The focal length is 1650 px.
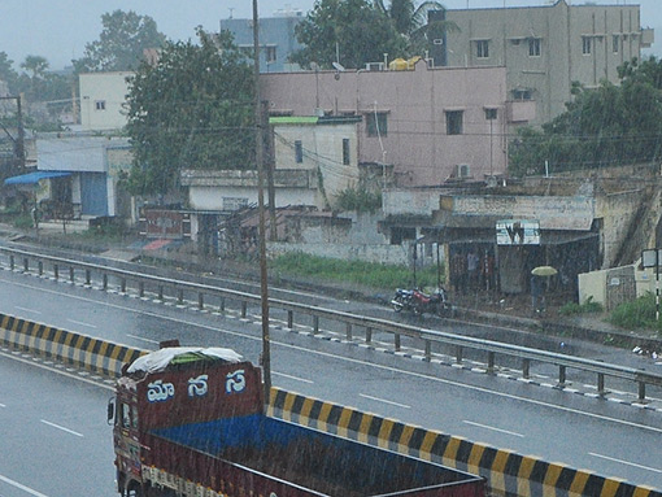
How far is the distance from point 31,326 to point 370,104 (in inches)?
1218

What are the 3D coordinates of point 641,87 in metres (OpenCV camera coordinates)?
(13.18, -6.81, 70.34)

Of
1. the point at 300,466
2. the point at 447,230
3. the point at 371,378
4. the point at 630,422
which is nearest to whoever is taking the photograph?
the point at 300,466

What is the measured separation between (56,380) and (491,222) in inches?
788

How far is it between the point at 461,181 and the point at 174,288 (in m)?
17.1

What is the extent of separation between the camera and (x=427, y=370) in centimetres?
4155

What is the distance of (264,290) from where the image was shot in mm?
37011

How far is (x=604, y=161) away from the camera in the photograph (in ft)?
233

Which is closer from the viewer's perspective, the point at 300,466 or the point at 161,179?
the point at 300,466

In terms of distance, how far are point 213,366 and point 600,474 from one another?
22.8 ft

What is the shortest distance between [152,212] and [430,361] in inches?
1261

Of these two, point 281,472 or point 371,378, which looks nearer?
point 281,472

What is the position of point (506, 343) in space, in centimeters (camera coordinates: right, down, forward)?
(492, 265, 4605)

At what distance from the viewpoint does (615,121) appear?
70767 millimetres

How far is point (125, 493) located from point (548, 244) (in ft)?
97.1

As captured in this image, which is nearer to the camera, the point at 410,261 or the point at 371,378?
the point at 371,378

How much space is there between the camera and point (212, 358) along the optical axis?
26.2m

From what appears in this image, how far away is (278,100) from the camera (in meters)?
79.0

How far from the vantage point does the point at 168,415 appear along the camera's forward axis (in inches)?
1019

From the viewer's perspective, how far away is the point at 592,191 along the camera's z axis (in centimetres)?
5471

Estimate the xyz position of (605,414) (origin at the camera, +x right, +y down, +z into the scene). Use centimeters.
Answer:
(591, 357, 3525)

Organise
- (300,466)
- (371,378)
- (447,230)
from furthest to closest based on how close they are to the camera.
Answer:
(447,230) > (371,378) > (300,466)

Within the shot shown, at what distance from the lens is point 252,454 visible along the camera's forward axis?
26472 millimetres
